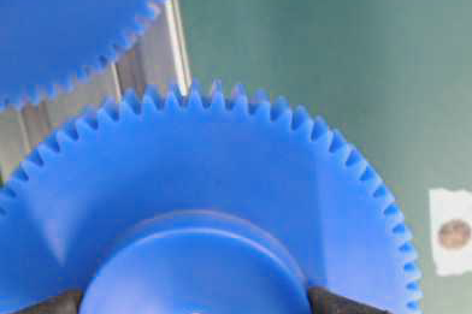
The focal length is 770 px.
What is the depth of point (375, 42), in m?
0.248
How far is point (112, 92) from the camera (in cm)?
22.7
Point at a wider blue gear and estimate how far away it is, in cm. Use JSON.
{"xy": [195, 211], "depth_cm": 16.1}
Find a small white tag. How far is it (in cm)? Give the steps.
Pixel: (456, 227)
Edges: (457, 190), (457, 274)
Apparent size = 274 - 190 = 84 px
True size ~ 3.1 cm
Distance = focal length * true size / apparent size = 770 * 3.1 / 84 = 28.4 cm
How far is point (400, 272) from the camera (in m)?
0.166
